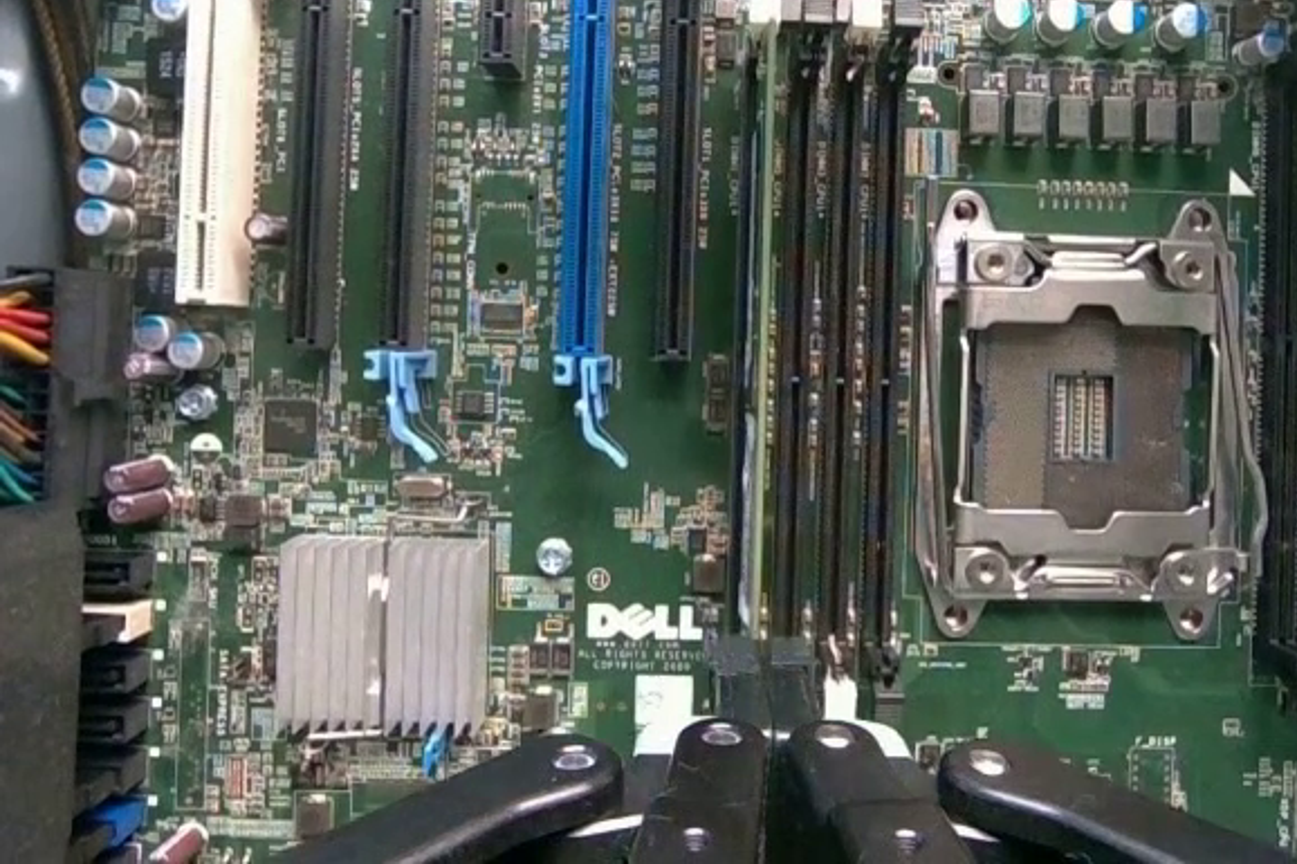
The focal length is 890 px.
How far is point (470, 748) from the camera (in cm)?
20.2
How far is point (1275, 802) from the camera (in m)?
0.208
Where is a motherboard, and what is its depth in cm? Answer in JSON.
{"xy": [676, 230], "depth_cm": 20.1}
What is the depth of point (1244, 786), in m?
0.208
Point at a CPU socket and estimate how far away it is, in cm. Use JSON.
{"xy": [1084, 416], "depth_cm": 20.6}
